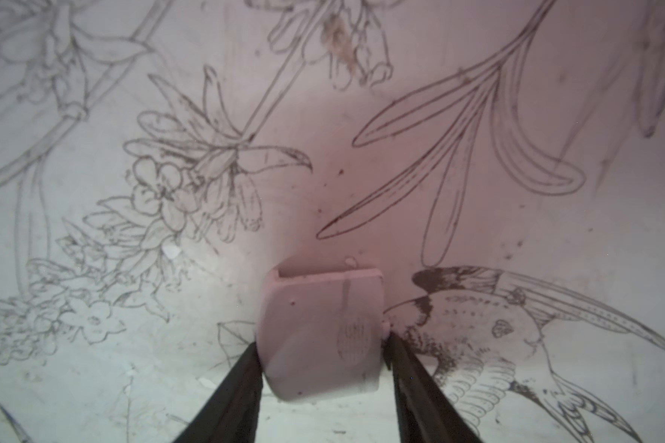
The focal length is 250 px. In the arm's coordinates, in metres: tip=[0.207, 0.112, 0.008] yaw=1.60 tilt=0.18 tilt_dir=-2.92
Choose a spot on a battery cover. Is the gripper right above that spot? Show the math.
Battery cover: pixel (314, 316)
Spot straight below the gripper: (323, 357)
Gap right in the picture ~ -0.002 m
Gap up in the picture ~ 0.021 m
Picture right, in the arm's axes = (cos(yaw), sin(yaw)) = (cos(1.60), sin(1.60)) = (-0.029, 1.000)
Picture up, in the arm's axes = (-sin(yaw), cos(yaw)) = (-1.000, -0.029)
Move = gap right * picture right + gap up * picture up = -0.002 * (-0.029, 1.000) + 0.021 * (-1.000, -0.029) = (-0.021, -0.003) m
Goal = tip + move = (0.207, 0.112) + (-0.021, -0.003) = (0.186, 0.109) m
Length of the move = sqrt((-0.021)**2 + (-0.003)**2) = 0.021 m
Lined up (within 0.02 m)? 0.021 >= 0.02, so no
